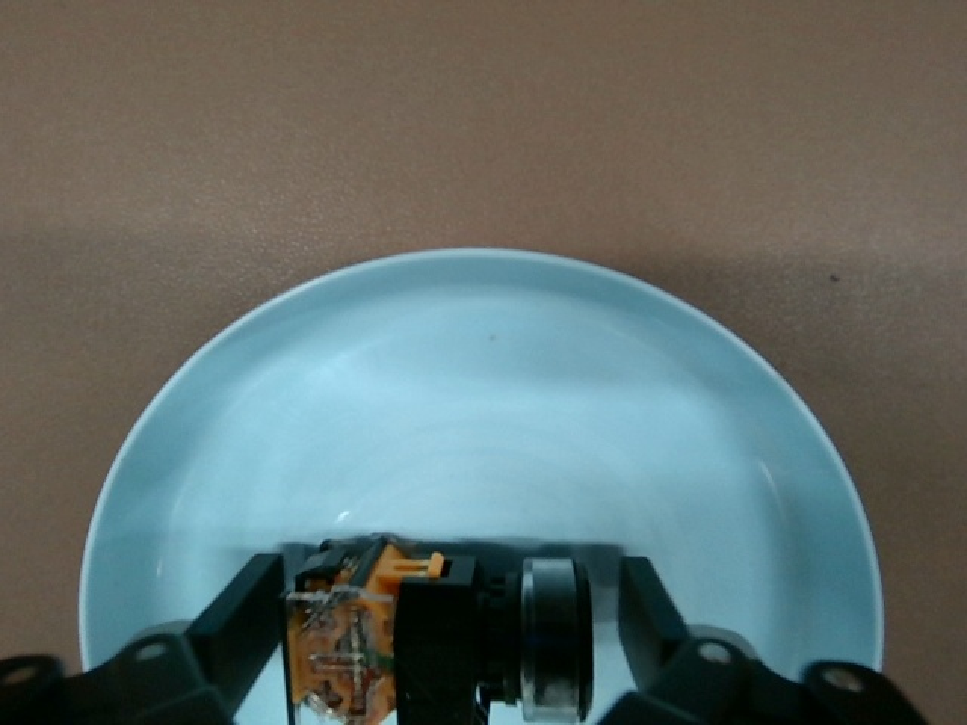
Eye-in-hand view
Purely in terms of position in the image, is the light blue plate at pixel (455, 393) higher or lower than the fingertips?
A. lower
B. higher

B. higher

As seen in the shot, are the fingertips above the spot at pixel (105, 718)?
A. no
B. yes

B. yes

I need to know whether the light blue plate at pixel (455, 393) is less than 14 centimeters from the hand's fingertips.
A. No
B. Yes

B. Yes

